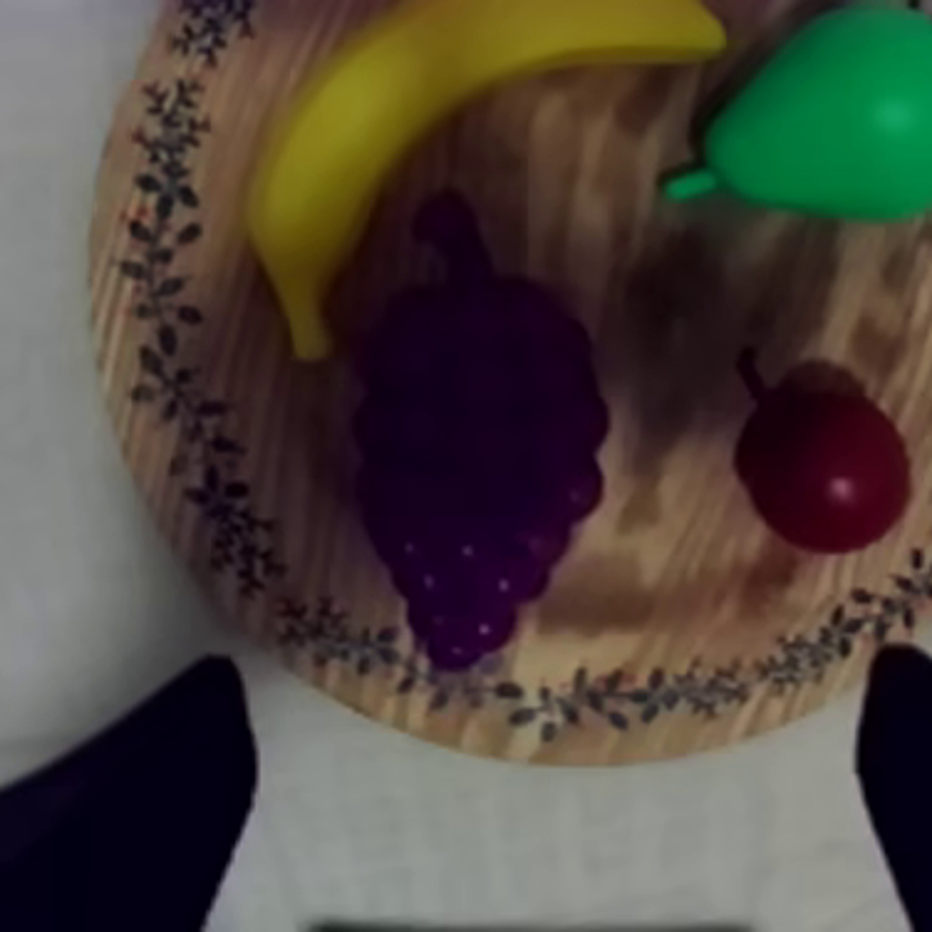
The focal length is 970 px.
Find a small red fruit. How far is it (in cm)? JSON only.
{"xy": [821, 467], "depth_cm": 25.6}
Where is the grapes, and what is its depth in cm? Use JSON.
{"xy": [472, 449], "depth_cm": 23.1}
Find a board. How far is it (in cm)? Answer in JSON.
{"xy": [182, 373], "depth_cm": 24.9}
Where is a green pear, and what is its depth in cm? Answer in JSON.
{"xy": [851, 120], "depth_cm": 22.5}
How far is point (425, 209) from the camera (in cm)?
22.4
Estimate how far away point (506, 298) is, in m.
0.231
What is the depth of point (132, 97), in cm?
22.7
